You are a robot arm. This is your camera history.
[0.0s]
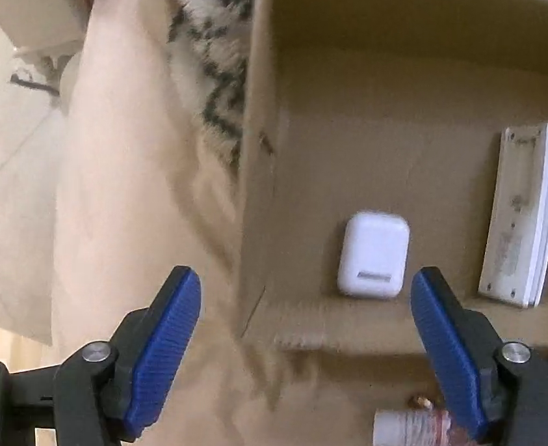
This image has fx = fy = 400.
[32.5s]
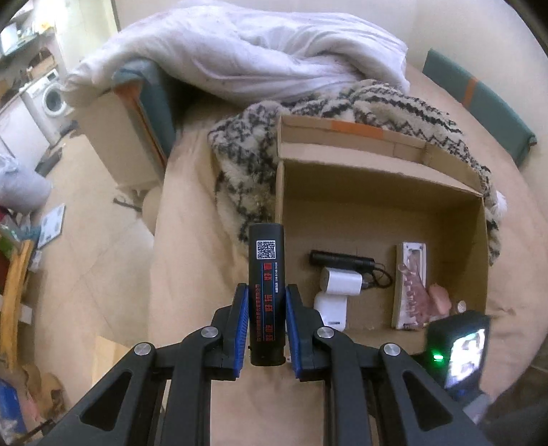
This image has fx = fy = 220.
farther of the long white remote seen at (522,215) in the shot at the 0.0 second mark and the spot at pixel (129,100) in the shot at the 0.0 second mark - the spot at pixel (129,100) in the shot at the 0.0 second mark
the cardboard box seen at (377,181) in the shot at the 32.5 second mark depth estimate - 0.22 m
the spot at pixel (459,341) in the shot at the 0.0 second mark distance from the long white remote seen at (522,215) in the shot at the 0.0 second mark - 0.20 m
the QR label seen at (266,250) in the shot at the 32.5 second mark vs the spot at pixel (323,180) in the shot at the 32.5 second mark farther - the spot at pixel (323,180) in the shot at the 32.5 second mark
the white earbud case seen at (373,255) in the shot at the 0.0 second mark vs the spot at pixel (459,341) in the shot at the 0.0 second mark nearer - the spot at pixel (459,341) in the shot at the 0.0 second mark
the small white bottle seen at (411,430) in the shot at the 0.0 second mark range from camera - 0.21 m
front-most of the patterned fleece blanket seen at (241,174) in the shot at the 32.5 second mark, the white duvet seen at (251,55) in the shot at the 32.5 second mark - the patterned fleece blanket
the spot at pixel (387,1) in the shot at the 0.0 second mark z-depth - 0.19 m
